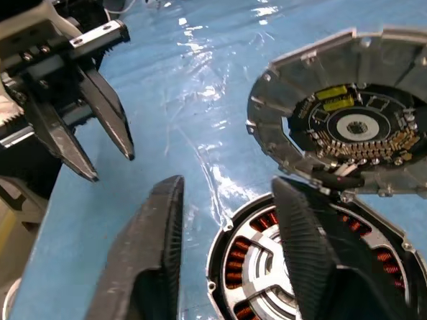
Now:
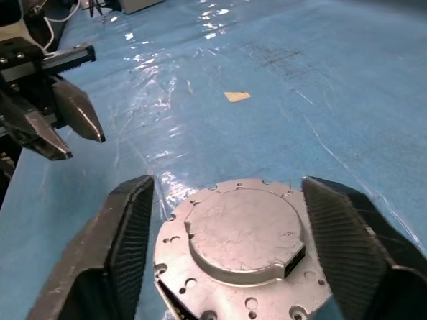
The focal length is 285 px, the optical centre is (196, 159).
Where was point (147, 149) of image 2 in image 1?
[199, 139]
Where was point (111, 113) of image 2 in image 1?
[162, 99]
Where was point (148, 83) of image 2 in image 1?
[201, 69]
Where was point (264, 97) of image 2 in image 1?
hidden
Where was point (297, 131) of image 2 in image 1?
hidden
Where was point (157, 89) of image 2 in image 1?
[211, 76]
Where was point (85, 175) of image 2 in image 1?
[133, 162]
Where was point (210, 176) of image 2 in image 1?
[269, 173]
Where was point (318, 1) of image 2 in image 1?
out of view
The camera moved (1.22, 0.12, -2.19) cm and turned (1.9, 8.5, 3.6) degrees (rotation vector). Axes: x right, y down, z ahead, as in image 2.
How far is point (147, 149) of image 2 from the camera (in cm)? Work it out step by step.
Same point in image 1: (199, 139)
Lens distortion: small
With the camera's turn undone = (199, 139) rotated by (-1.9, -8.5, -3.6) degrees = (156, 150)
Parallax in x = 156 − 147 = 9 px, too small to triangulate
Estimated depth ≈ 29.8 cm
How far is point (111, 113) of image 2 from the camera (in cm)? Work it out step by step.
Same point in image 1: (162, 99)
Lens distortion: small
With the camera's turn undone = (162, 99) rotated by (-1.9, -8.5, -3.6) degrees = (115, 111)
Parallax in x = 115 − 111 = 4 px, too small to triangulate
Estimated depth ≈ 37.6 cm
